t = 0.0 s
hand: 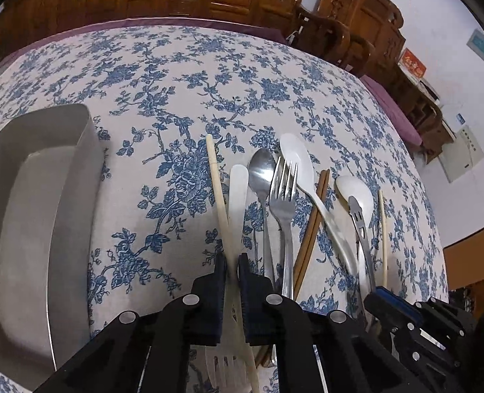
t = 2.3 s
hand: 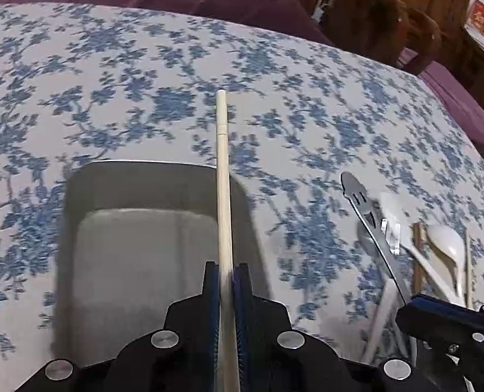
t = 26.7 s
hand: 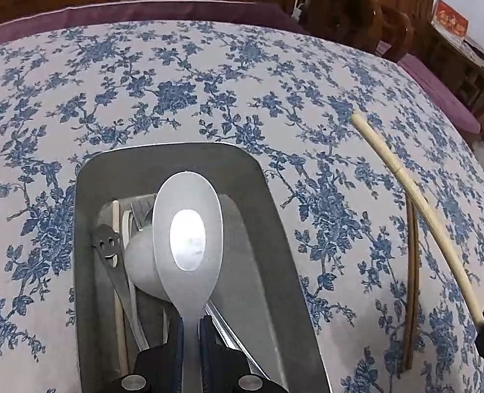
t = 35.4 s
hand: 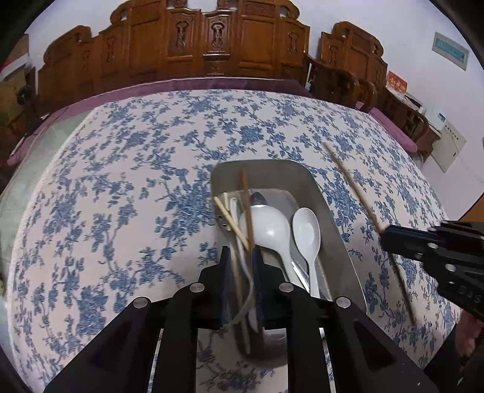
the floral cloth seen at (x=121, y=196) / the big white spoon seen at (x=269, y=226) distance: 8.3 inches
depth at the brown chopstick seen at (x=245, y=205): 8.1 inches
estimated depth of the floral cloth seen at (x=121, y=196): 9.0 inches
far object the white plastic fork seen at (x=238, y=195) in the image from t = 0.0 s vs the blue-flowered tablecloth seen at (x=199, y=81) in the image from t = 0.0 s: the blue-flowered tablecloth
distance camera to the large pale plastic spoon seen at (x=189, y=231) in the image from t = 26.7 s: 5.1 inches
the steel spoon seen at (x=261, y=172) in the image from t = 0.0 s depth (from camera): 7.2 inches
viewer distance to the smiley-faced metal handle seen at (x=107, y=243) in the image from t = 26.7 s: 7.7 inches
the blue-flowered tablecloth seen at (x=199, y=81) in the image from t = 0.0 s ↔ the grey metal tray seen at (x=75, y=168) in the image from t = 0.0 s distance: 8.1 inches
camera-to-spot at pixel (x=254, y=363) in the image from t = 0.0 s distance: 4.5 inches
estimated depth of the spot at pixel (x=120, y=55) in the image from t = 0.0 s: 9.6 inches
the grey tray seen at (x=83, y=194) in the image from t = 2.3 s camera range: 8.6 inches
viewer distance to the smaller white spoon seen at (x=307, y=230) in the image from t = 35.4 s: 8.3 inches
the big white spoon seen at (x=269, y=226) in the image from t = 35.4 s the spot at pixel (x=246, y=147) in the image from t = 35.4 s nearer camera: the big white spoon seen at (x=269, y=226) in the image from t = 35.4 s
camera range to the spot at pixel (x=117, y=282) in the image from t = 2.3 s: 8.6 inches
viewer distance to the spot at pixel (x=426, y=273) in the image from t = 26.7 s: 10.2 inches
